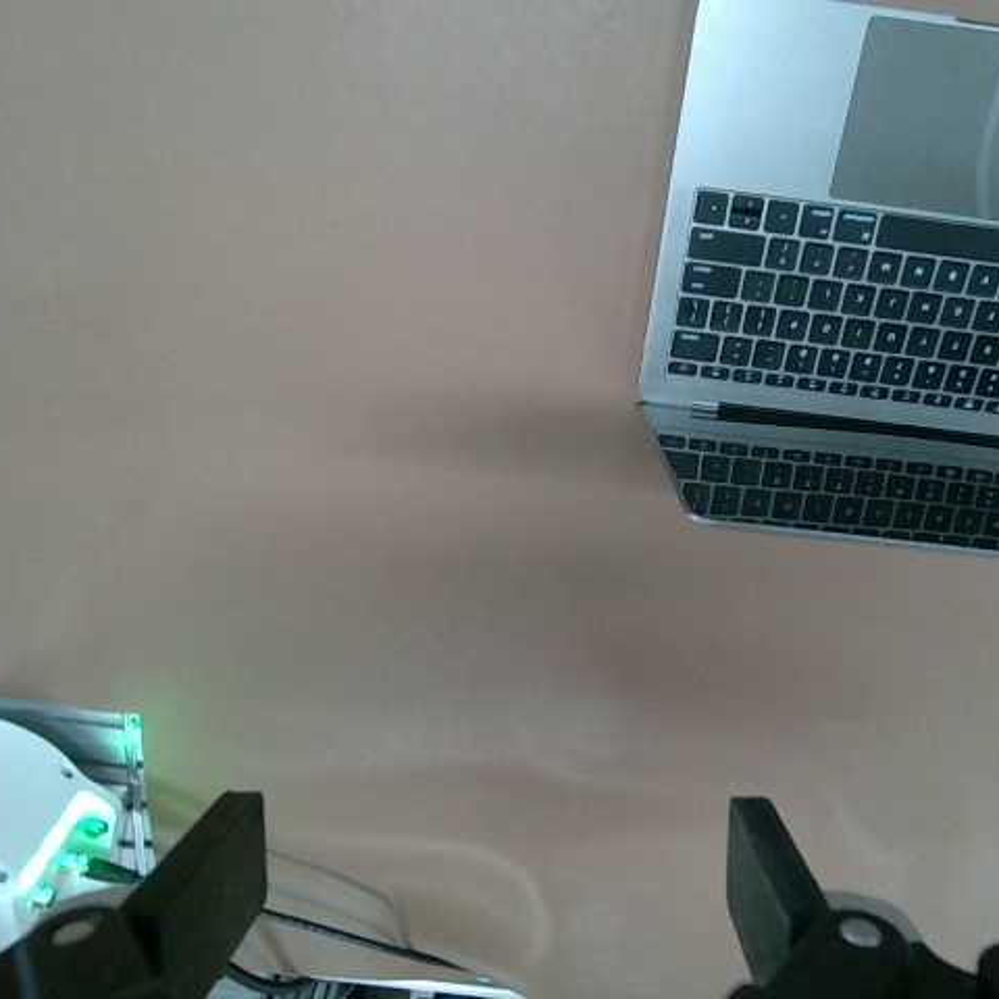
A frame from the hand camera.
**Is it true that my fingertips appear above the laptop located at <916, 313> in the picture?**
no

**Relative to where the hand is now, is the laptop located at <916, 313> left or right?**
right

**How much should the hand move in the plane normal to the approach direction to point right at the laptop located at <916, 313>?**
right 21.4 cm / up 14.6 cm

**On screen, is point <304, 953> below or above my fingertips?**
below

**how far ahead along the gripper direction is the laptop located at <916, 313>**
about 29.7 cm

